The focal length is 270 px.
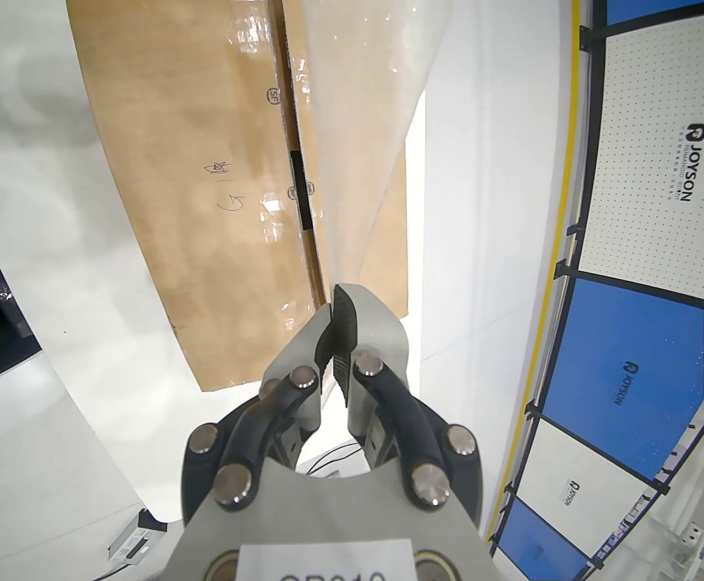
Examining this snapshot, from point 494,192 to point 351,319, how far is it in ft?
5.448

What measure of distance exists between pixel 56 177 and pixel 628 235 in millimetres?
2485

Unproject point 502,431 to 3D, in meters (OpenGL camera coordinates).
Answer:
(1.470, -1.285, -2.389)

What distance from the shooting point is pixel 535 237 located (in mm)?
1713

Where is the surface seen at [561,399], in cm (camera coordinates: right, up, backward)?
(191.2, -94.1, -223.0)

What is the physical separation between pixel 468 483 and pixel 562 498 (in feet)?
12.293

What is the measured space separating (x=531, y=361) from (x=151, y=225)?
2.740 meters

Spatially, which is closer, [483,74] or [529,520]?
[483,74]

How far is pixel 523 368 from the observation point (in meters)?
2.185

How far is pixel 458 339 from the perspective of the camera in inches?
65.80

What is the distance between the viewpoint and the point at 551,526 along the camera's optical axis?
2603 millimetres

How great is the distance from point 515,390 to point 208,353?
269.3cm

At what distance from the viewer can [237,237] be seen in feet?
0.683

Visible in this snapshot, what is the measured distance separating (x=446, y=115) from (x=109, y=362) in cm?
143.9

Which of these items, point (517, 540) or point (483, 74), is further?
point (517, 540)

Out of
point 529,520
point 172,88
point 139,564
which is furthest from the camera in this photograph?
point 529,520

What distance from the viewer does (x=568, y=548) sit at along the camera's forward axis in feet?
7.995

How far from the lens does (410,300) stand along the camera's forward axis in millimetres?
531

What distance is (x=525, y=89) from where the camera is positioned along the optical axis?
1305mm

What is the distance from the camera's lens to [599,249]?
1709mm

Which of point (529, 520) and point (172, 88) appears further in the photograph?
point (529, 520)

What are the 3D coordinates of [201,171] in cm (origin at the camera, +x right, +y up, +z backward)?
(-10.2, 8.6, -18.6)

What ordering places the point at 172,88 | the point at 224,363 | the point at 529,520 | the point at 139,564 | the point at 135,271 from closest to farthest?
the point at 172,88 → the point at 224,363 → the point at 135,271 → the point at 139,564 → the point at 529,520
